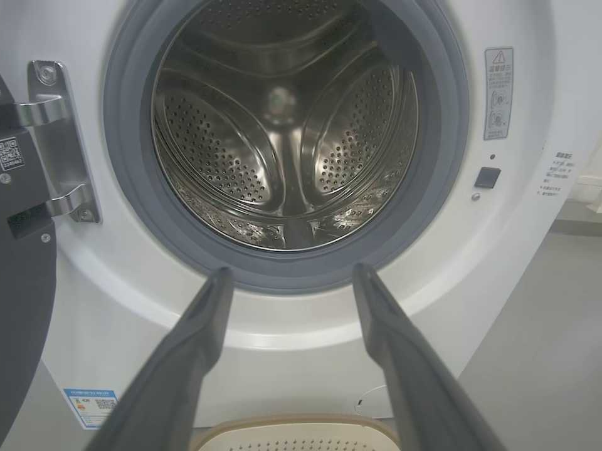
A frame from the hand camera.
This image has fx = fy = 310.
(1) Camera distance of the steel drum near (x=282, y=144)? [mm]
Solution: Its depth is about 639 millimetres.
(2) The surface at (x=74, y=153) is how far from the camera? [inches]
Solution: Approximately 10.4 inches.
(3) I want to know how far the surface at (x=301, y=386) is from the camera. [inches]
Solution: The surface at (x=301, y=386) sits about 17.6 inches away.
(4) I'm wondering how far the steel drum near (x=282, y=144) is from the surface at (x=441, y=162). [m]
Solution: It's about 0.385 metres.
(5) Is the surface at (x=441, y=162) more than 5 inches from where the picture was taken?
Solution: yes
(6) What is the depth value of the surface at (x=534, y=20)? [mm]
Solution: The surface at (x=534, y=20) sits about 251 millimetres away.
